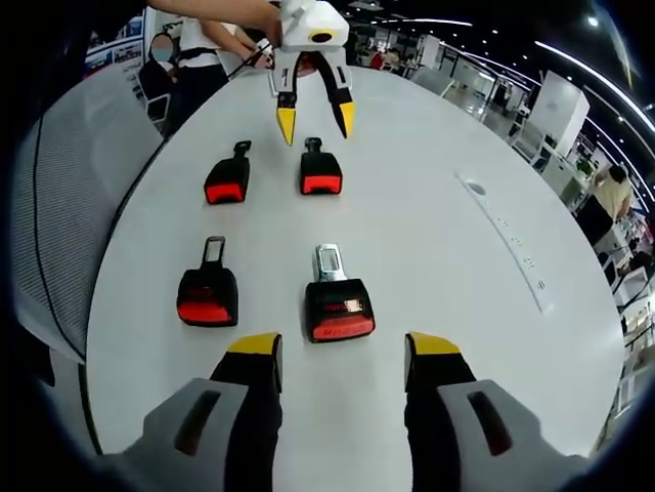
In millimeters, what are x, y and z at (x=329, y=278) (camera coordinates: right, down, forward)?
(-5, 30, 188)

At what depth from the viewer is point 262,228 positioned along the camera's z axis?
22.0 cm

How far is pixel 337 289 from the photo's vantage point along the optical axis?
16.0 centimetres

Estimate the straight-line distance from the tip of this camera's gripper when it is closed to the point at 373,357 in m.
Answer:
0.050

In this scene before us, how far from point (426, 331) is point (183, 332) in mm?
215

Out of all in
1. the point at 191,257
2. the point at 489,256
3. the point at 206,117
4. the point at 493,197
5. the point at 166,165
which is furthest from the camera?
the point at 206,117

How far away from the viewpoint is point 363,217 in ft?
0.811

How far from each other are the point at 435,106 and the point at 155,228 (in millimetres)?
967

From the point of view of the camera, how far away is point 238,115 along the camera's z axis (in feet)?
1.375

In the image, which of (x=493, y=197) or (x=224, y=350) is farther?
(x=493, y=197)

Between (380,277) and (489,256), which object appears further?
(489,256)

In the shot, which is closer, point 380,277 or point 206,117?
point 380,277

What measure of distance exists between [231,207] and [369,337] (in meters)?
0.204

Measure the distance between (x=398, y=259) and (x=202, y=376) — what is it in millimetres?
214

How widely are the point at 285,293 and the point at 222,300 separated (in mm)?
55

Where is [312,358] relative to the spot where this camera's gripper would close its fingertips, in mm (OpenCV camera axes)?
(-21, 26, 25)

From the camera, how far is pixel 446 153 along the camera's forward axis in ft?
1.331

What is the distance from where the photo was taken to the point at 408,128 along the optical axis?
1.491 feet

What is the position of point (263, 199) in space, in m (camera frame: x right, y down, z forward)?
(-0.086, -0.053, 0.246)

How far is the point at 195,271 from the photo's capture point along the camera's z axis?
0.158 m

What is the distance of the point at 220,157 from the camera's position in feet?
0.972

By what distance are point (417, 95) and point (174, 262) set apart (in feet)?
3.404

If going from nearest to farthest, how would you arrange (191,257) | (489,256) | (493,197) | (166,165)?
1. (191,257)
2. (489,256)
3. (166,165)
4. (493,197)

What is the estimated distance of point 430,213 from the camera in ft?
0.889

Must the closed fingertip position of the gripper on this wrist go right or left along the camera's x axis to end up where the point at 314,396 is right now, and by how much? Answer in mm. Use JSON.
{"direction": "left", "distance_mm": 19}

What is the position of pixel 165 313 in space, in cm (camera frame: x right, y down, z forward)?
(-15.6, 6.4, 14.6)

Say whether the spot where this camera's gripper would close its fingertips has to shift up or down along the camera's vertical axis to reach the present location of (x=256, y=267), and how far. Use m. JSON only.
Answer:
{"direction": "up", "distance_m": 0.040}
